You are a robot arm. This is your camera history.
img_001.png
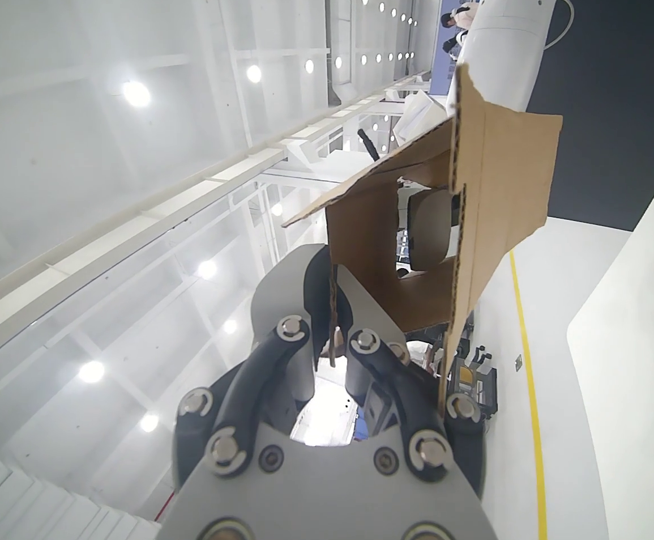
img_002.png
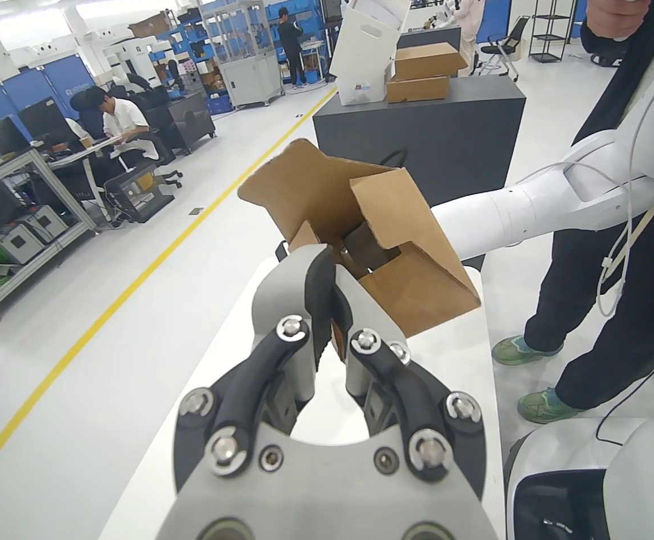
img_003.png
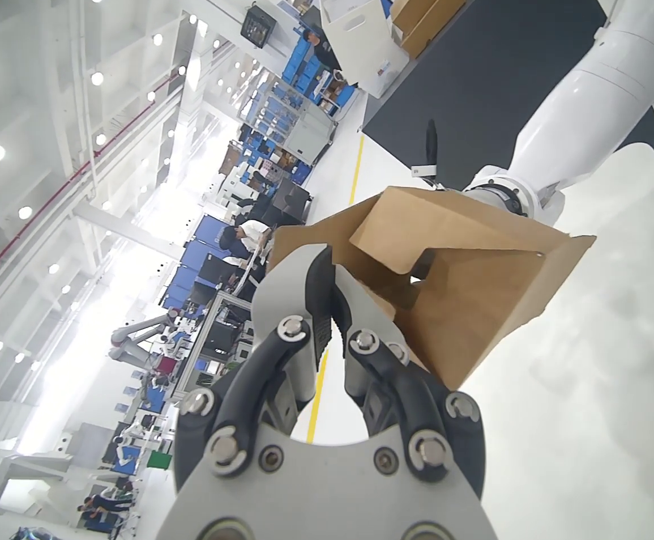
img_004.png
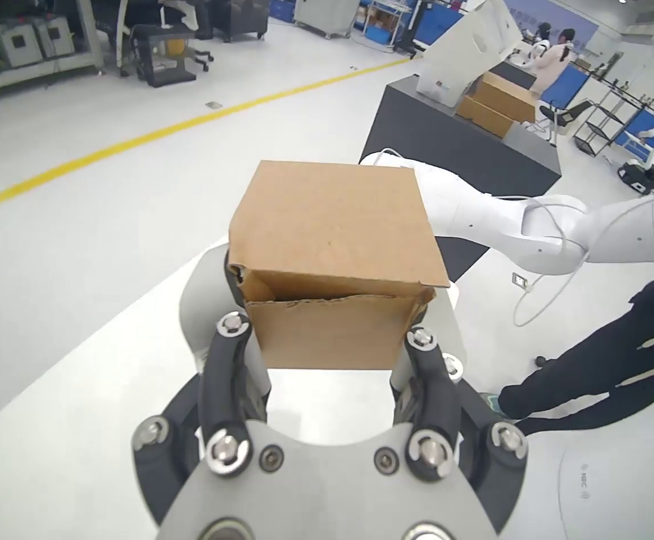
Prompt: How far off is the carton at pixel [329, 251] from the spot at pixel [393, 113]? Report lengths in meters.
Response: 1.22

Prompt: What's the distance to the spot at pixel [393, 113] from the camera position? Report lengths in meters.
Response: 1.10

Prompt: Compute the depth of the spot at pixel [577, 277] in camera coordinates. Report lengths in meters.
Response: 2.21

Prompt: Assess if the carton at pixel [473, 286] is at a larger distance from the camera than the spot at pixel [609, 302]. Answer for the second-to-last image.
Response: No.

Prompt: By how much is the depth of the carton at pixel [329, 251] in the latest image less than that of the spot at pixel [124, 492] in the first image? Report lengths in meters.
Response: 6.45

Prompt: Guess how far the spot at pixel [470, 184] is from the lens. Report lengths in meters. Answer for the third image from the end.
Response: 1.06

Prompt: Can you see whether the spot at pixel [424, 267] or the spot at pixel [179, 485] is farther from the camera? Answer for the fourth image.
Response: spot at pixel [424, 267]

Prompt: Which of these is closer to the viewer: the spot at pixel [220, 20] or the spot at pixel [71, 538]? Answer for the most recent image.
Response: spot at pixel [71, 538]

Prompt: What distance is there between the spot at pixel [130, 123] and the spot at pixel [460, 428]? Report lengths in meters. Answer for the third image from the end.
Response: 3.65

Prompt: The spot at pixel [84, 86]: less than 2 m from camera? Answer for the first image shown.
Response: No.

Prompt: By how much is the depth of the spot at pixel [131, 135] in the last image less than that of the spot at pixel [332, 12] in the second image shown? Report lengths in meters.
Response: 3.56

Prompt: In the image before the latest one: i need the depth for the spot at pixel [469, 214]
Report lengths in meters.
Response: 0.13

